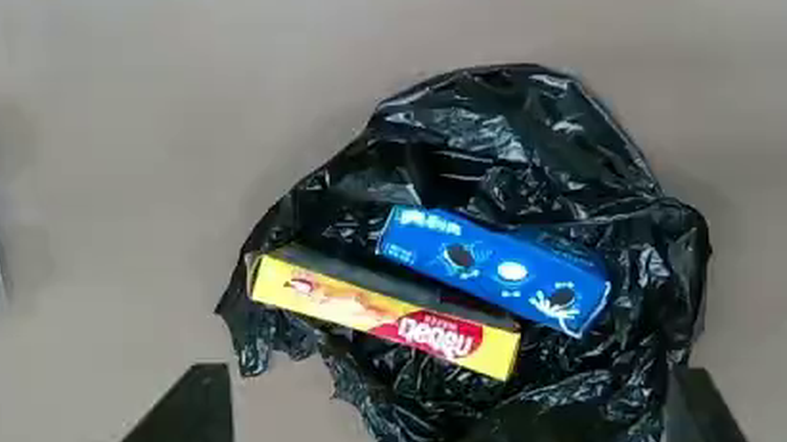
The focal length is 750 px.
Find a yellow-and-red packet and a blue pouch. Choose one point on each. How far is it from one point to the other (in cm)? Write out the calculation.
Yellow-and-red packet: at (295, 280), depth ≈ 54.1 cm
Blue pouch: at (539, 276), depth ≈ 57.0 cm
Offset across the image ≈ 17.9 cm
Depth offset = 57.0 - 54.1 = 2.9 cm
Distance = √(offset across the image² + depth offset²) = √(17.9² + 2.9²) = 18.1 cm
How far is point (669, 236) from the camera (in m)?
0.56
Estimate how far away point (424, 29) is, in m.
0.59
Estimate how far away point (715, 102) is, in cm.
60.0
